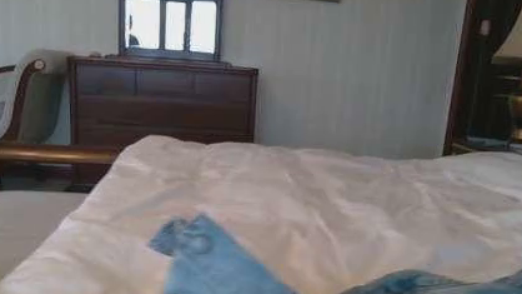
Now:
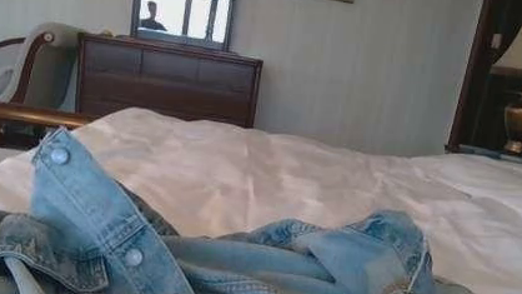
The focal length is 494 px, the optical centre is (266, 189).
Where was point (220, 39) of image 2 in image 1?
[209, 49]
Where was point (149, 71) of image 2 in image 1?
[144, 90]
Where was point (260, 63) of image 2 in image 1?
[256, 71]
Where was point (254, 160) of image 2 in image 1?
[301, 187]
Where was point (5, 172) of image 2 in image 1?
[83, 239]
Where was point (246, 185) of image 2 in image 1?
[315, 220]
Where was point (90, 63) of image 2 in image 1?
[83, 86]
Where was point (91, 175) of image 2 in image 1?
[234, 261]
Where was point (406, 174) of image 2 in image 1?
[440, 180]
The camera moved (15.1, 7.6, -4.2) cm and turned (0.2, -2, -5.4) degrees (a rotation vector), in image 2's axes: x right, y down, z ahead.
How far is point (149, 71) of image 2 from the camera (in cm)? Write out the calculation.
Match in image 1: (144, 90)
Lens distortion: small
Without the rotation = (144, 90) rotated by (-0.2, 2, 5.4) degrees = (172, 82)
Disparity in x = 172 - 149 = 23 px
Pixels from centre = 172 - 266 = -94 px
Depth = (focal length * move right - pixels from centre * move ahead) / disparity = (494 * 15.1 - (-94) * (-4.2)) / 23 = (7459.4 - 394.8) / 23 = 7064.6 / 23 = 307.2 cm
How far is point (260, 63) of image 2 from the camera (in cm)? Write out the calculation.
Match in image 1: (256, 71)
Lens distortion: small
Without the rotation = (256, 71) rotated by (-0.2, 2, 5.4) degrees = (284, 73)
Disparity in x = 284 - 260 = 24 px
Pixels from centre = 284 - 266 = 18 px
Depth = (focal length * move right - pixels from centre * move ahead) / disparity = (494 * 15.1 - 18 * (-4.2)) / 24 = (7459.4 - (-75.6)) / 24 = 7535 / 24 = 314.0 cm
